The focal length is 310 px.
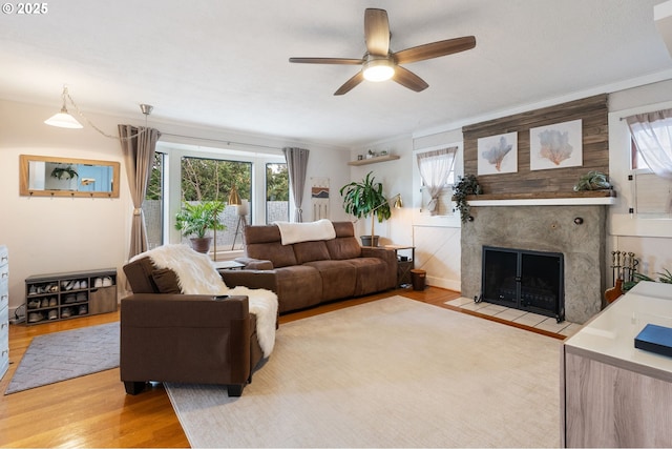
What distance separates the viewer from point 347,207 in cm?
610

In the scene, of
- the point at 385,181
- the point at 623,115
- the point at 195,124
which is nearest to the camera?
the point at 623,115

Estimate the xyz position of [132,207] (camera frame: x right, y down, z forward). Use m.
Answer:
(-2.72, -0.22, 4.13)

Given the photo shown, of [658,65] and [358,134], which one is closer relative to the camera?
[658,65]

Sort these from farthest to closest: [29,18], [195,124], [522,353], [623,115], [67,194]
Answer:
[195,124], [67,194], [623,115], [522,353], [29,18]

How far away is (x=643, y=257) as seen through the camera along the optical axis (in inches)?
122

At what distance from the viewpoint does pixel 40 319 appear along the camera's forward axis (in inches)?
134

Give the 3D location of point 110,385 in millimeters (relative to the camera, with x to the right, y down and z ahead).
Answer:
(-1605, 1145, 2203)

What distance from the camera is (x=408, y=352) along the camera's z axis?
8.68ft

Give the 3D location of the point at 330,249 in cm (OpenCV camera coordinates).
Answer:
(-9, 39, 478)

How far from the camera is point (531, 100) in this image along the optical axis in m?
3.70

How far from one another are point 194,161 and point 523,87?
460 cm

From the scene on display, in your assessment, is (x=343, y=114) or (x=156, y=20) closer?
(x=156, y=20)

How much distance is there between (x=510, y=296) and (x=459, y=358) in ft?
6.42

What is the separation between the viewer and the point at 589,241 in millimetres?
3318

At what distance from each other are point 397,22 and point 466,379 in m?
2.55

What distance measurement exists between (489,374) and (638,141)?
2.79 m

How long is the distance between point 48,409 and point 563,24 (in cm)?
423

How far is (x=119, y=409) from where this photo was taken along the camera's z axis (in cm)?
193

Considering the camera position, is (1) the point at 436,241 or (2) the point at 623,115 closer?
(2) the point at 623,115

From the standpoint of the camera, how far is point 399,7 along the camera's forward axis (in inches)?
77.5

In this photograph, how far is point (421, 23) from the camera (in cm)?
214

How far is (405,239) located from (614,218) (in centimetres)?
282
